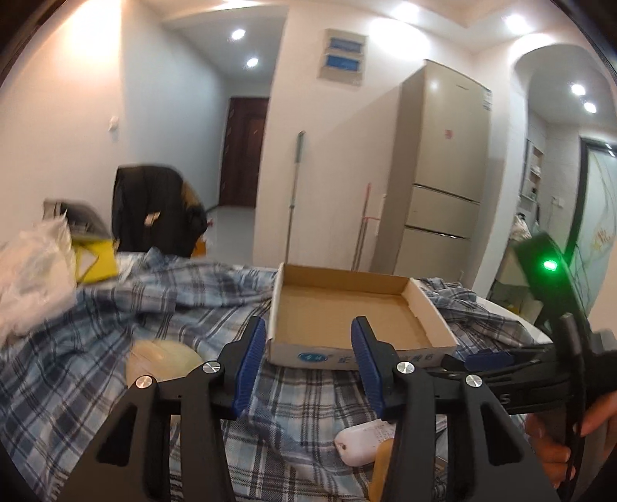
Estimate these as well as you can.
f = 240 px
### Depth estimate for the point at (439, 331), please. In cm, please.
29.7 centimeters.

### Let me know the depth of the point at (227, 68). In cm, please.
264.1 centimeters.

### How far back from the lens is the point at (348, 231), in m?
1.778 meters.

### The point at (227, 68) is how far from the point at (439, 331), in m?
4.160 meters.

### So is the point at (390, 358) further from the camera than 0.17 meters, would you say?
Nope.

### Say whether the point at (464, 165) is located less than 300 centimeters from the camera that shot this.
Yep.

